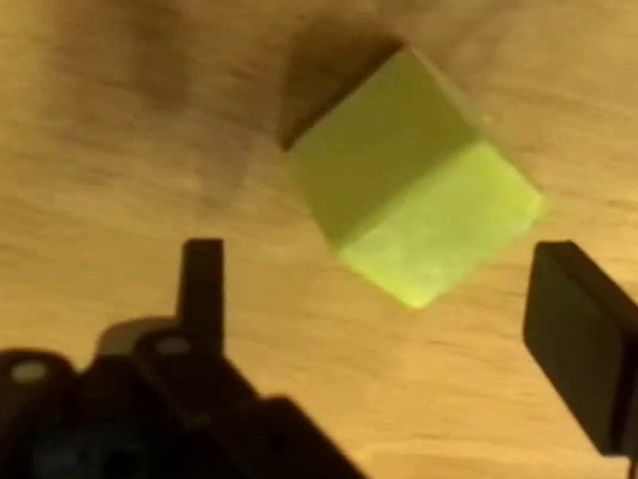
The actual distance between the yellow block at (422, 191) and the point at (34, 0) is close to 3.0 in.
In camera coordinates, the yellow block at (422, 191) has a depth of 6.2 in.
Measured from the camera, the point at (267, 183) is 7.5 in away.
